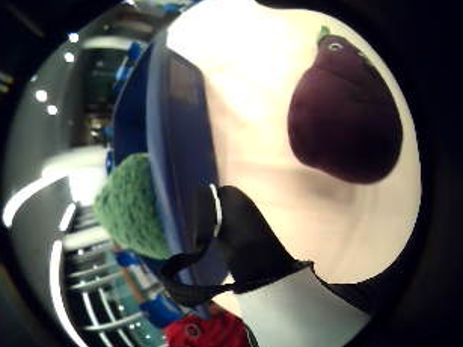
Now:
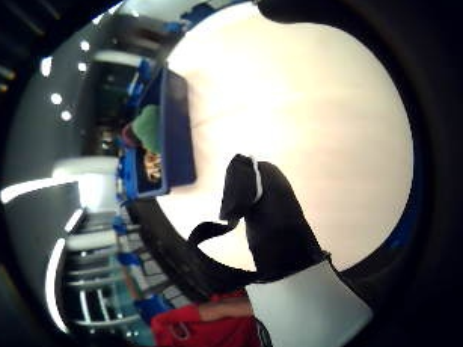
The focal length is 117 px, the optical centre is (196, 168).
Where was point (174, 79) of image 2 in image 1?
[194, 86]
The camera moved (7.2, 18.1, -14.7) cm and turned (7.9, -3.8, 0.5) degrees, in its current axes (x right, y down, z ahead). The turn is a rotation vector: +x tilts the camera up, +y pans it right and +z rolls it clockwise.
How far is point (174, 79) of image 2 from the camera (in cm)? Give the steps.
In image 1: (194, 86)
Lens distortion: too large to triangulate
Depth by eye ≈ 28.9 cm
